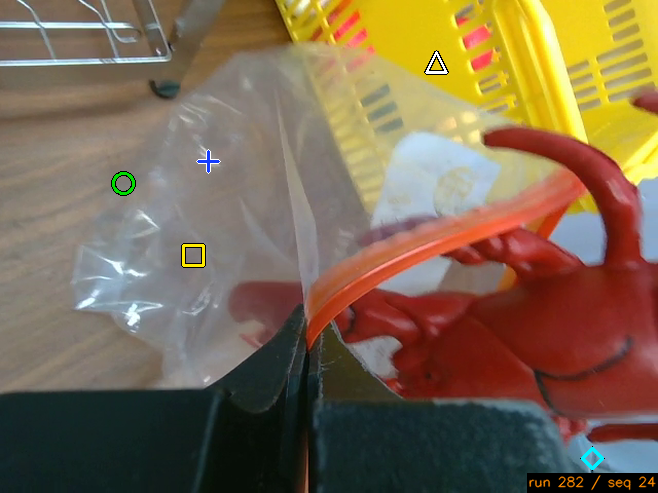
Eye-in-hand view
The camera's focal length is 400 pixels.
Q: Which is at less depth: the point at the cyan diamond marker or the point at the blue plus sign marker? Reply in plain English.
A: Looks like the point at the blue plus sign marker.
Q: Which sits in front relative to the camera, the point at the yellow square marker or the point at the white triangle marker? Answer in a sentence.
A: The point at the white triangle marker is the nearer one.
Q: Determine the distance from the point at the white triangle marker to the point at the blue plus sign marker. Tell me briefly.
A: Best guess: 198 millimeters.
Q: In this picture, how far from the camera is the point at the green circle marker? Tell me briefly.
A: About 310 millimeters.
